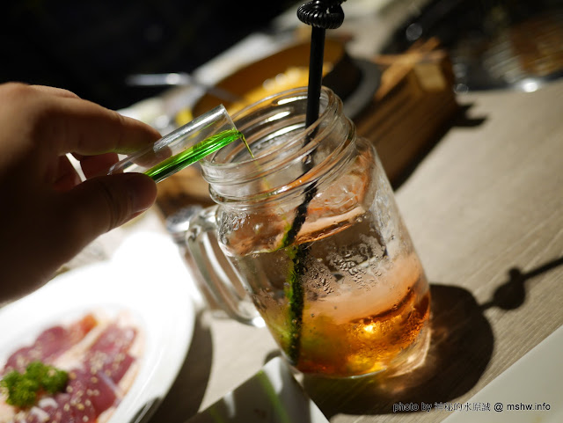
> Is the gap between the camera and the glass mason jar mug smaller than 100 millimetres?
no
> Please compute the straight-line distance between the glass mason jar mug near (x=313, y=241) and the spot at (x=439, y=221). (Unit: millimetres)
132 millimetres
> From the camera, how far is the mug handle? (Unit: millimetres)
328 millimetres
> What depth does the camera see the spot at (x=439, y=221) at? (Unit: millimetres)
388 millimetres
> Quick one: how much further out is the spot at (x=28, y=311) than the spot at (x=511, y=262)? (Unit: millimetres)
81 millimetres
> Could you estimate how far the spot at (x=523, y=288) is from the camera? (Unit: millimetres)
321 millimetres
